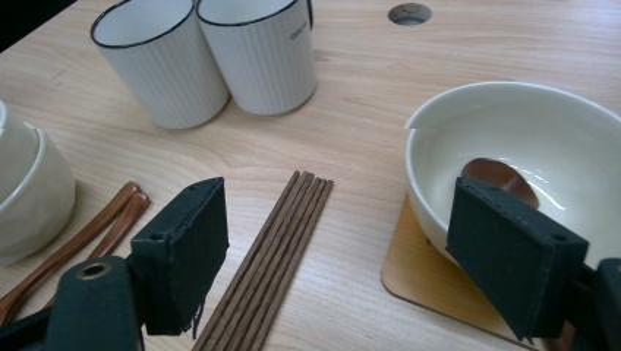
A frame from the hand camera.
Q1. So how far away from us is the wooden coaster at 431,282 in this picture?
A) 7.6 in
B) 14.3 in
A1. A) 7.6 in

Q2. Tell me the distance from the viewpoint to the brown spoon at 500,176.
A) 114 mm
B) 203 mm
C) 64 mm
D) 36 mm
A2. B) 203 mm

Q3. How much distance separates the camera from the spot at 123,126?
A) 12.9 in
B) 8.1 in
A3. A) 12.9 in

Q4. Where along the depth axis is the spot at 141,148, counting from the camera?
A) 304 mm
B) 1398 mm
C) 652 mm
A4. A) 304 mm

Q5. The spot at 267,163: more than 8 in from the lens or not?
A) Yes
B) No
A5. A) Yes

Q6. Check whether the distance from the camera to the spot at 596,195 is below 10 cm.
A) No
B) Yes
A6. A) No

